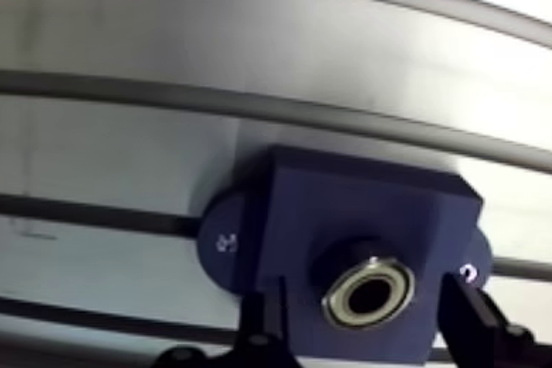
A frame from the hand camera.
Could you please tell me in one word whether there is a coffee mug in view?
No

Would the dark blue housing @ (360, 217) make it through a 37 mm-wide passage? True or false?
False.

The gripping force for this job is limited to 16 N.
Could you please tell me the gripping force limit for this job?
16 N

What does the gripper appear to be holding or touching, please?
Possibly the dark blue block

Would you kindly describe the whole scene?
A dark blue block with rounded tabs on its sides sits on a silvery metal surface with long dark grooves. A shiny metal ring with a dark center protrudes from the block. Black gripper fingers reach in from the bottom of the view.

